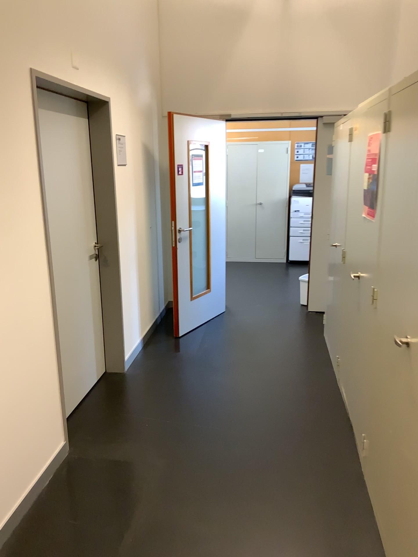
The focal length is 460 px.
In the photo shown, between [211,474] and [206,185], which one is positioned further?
[206,185]

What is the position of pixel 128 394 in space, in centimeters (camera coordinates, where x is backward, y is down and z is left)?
(-327, 86, 56)

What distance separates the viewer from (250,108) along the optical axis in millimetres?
4605

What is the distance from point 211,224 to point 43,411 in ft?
9.11

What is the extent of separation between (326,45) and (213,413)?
3.56 metres

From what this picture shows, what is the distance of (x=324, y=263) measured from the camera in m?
4.68

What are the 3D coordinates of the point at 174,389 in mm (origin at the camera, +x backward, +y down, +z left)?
(-3336, 845, 245)

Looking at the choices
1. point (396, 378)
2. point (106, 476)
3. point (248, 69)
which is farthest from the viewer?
point (248, 69)

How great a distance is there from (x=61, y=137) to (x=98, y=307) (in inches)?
49.9

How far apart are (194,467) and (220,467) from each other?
0.14m

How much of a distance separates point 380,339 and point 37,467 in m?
1.76

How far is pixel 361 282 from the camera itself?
98.0 inches

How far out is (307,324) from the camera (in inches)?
184

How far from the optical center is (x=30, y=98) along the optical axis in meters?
2.06

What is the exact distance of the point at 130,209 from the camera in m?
3.76

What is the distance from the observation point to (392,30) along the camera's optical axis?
429cm

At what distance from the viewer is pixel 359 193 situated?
2559 mm

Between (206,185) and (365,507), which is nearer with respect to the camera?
(365,507)

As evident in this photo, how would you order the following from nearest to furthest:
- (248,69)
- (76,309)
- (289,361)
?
(76,309)
(289,361)
(248,69)

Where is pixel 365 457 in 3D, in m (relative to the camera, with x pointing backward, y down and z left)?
(-2.24, 0.89, -0.76)

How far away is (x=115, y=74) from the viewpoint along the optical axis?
10.8 ft

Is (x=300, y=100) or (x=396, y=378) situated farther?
(x=300, y=100)

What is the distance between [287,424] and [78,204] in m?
1.96
